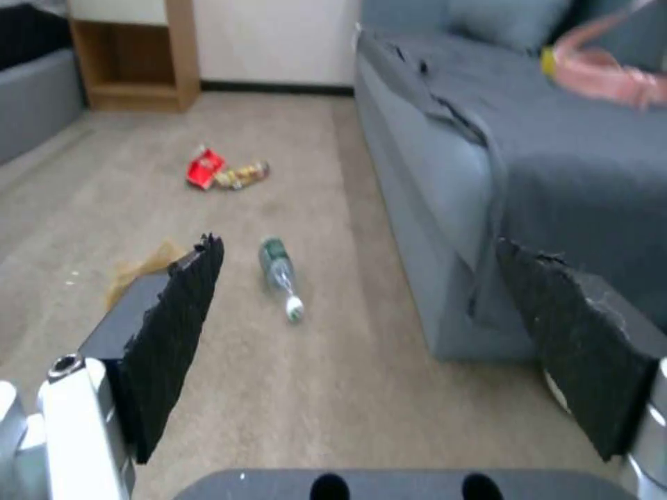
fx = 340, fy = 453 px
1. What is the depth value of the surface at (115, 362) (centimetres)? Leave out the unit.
7
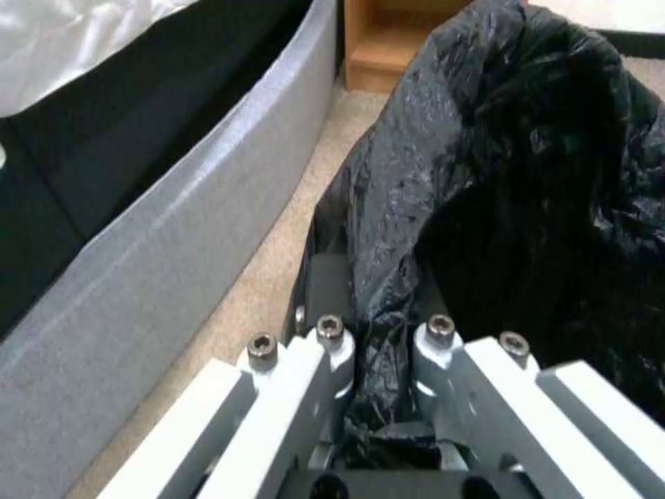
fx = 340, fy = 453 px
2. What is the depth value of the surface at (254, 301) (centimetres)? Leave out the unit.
56
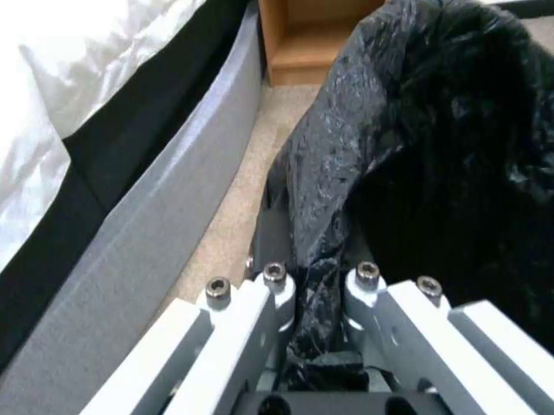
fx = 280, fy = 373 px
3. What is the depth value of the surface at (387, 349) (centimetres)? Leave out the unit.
8
